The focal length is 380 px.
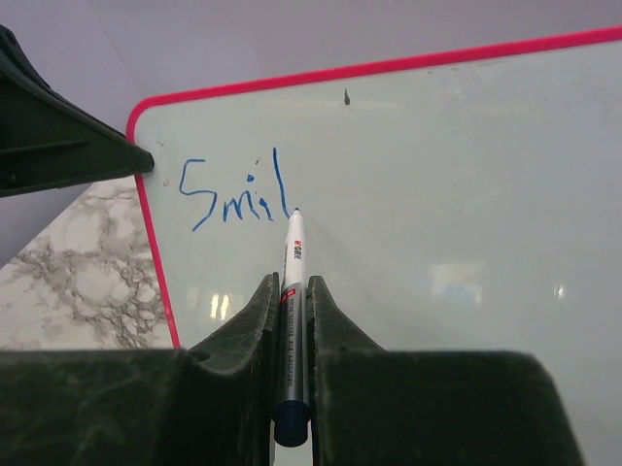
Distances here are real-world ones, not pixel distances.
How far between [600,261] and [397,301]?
0.097 metres

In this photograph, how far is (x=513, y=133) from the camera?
171mm

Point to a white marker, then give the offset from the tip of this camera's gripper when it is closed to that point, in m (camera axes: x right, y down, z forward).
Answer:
(293, 282), offset (-0.002, -0.003, -0.013)

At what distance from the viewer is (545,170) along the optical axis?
17.1 cm

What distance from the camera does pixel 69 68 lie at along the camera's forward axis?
66.4 centimetres

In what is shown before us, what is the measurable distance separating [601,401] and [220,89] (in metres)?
0.265

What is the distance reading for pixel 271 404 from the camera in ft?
0.291

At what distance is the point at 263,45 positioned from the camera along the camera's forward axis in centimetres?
59.0

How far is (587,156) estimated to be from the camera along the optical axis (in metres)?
0.165

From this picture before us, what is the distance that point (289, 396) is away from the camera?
3.42 inches

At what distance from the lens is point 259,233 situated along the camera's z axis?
0.222 metres

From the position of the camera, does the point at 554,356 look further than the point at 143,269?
No

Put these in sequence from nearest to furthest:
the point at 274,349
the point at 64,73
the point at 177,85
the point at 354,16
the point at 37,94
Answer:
the point at 274,349 < the point at 37,94 < the point at 354,16 < the point at 64,73 < the point at 177,85

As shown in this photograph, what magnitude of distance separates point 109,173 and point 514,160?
22.0 centimetres

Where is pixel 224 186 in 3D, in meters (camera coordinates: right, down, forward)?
(-0.052, -0.029, 0.222)

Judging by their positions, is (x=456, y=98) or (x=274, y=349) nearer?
(x=274, y=349)

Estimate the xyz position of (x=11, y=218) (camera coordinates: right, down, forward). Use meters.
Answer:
(-0.497, -0.028, 0.617)

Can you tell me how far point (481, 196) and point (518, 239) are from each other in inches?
1.07
